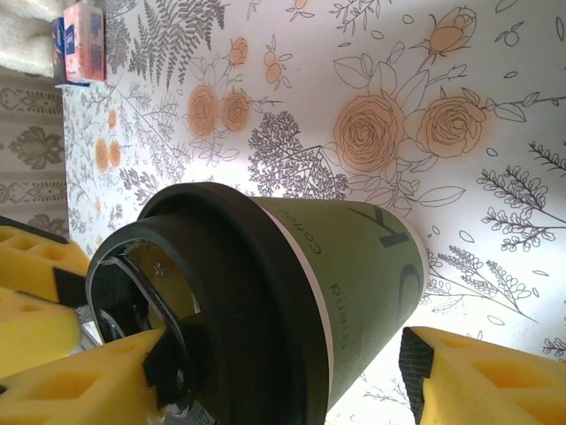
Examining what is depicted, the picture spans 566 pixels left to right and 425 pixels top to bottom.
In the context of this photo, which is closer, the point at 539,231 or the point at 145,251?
the point at 145,251

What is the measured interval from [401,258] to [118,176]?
0.353 m

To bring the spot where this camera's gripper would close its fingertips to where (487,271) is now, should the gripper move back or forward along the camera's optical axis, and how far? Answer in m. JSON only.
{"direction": "forward", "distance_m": 0.053}

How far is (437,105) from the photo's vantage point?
15.3 centimetres

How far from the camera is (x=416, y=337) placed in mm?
83

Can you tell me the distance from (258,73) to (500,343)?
199 mm

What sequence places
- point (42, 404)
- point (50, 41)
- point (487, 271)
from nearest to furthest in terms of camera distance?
point (42, 404), point (487, 271), point (50, 41)

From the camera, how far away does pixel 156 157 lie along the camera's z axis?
0.327 m

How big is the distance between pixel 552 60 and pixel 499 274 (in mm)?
84

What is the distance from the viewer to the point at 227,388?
0.069 meters

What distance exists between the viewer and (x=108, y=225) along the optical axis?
1.393 feet

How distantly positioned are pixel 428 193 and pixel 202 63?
0.198 meters

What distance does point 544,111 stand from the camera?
128 millimetres

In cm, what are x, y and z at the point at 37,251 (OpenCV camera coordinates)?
(-10.6, 1.7, 14.6)

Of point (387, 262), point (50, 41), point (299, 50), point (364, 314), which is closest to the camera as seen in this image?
point (364, 314)

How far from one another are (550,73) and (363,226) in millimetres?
89

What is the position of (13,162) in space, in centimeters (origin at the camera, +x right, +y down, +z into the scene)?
(-42.1, -7.7, 52.8)

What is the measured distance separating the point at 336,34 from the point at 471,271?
137 millimetres

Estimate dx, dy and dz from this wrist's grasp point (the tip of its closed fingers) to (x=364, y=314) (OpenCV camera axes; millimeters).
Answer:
(21, -6, 5)

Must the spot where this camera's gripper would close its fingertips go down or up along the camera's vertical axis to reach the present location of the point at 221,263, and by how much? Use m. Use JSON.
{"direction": "up", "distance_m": 0.024}

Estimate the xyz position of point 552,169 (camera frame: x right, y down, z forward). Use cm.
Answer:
(10.0, -1.6, 12.8)

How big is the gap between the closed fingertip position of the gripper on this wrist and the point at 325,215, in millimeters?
42

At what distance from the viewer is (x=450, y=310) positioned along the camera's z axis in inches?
6.20

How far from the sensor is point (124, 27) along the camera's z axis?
1.140ft

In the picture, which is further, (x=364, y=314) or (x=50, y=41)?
(x=50, y=41)

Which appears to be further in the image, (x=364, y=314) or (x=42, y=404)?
(x=364, y=314)

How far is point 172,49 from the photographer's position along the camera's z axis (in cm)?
29.1
